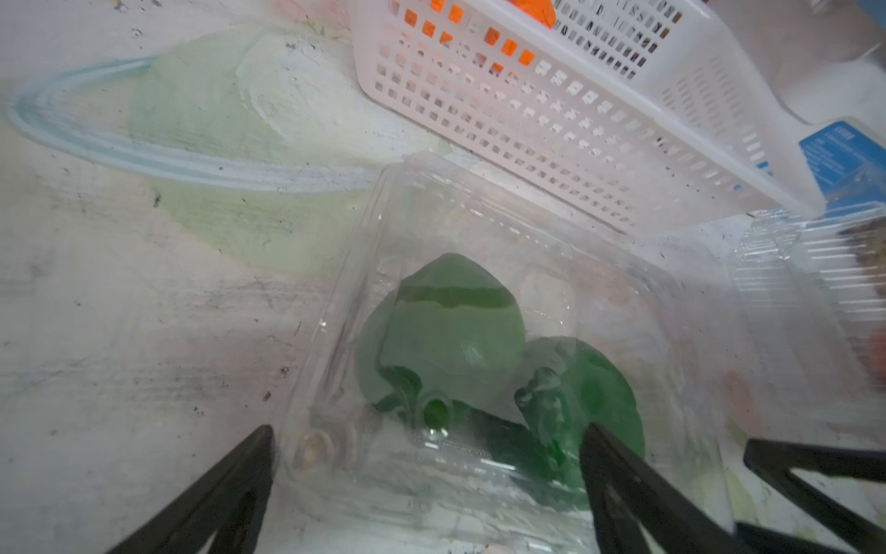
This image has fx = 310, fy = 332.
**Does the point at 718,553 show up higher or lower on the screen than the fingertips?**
lower

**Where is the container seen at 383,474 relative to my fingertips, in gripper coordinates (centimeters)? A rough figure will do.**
left: 2 cm, then down: 5 cm, then forward: 2 cm

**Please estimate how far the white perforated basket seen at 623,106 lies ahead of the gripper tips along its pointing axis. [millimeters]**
125 mm

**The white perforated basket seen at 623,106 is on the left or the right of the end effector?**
right

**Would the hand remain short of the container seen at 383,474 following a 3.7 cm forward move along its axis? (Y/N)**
N

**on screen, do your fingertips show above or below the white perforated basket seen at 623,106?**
below

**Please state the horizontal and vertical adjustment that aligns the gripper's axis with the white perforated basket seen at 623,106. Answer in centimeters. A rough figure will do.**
right: 10 cm, then up: 9 cm

